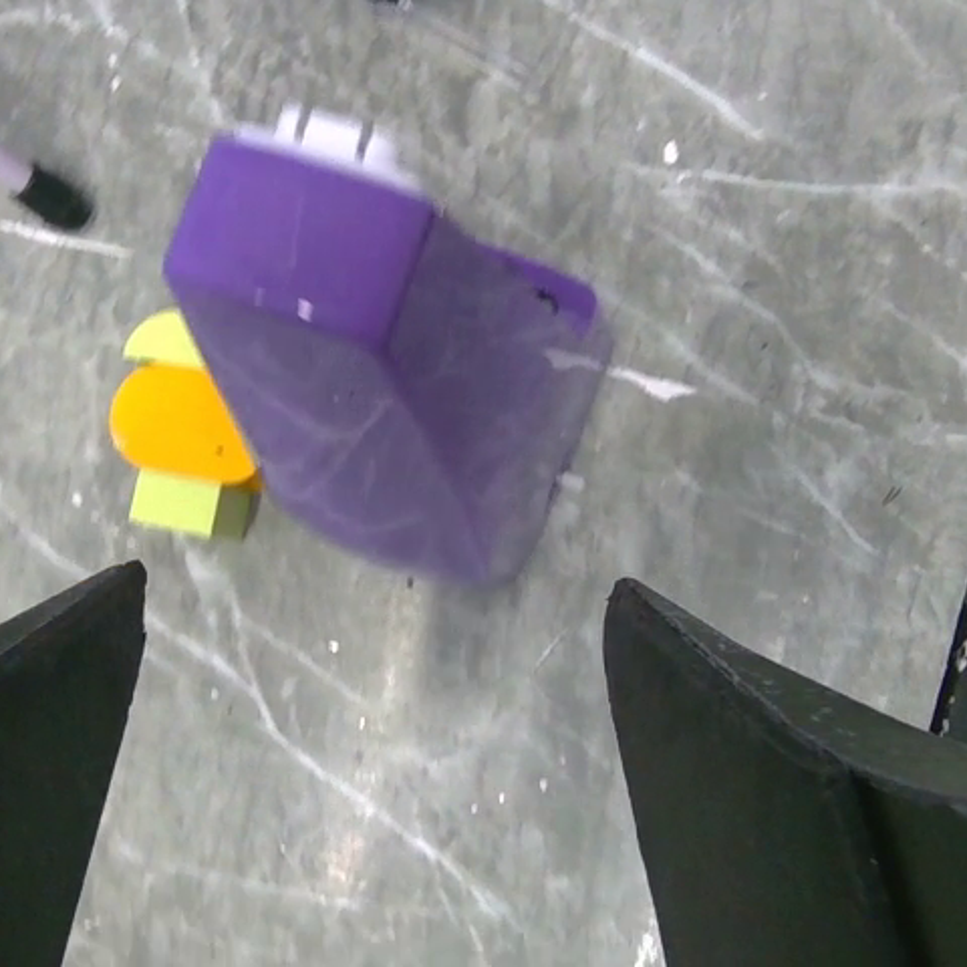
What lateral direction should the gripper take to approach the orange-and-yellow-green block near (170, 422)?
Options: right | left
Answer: left
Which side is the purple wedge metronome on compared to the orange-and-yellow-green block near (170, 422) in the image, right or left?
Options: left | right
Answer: right
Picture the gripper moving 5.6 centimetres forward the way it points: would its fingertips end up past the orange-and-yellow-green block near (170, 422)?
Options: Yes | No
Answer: No
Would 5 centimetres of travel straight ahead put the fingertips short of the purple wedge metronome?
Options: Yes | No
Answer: No
